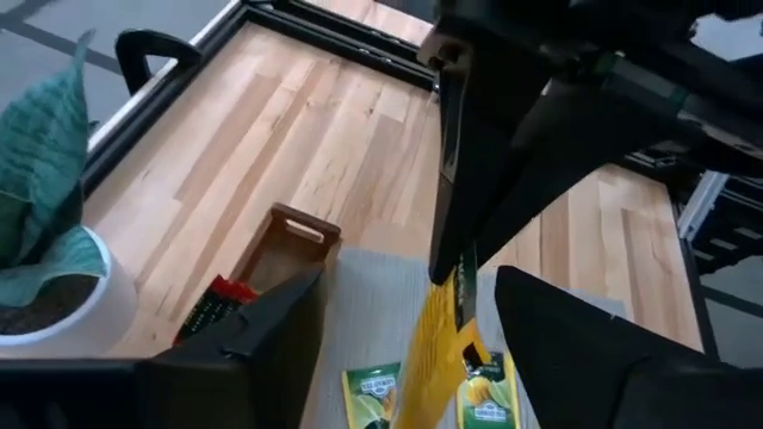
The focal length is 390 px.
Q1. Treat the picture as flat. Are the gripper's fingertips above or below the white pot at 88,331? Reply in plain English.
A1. The gripper's fingertips appear above the white pot at 88,331 in the picture.

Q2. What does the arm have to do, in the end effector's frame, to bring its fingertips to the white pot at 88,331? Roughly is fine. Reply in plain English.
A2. Move the gripper 0.23 m left, 0.12 m down and 0.14 m forward.

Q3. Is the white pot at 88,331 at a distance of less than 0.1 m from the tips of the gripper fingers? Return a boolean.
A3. False

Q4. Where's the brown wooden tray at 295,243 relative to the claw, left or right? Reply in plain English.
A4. That's left.

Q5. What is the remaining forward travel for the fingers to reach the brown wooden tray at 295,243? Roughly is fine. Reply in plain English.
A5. 0.27 m forward.

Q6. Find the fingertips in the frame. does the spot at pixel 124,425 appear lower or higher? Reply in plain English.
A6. The spot at pixel 124,425 is lower in the frame.

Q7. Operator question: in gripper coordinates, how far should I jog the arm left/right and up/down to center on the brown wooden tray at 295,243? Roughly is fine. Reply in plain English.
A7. Move 0.10 m left and 0.11 m down.

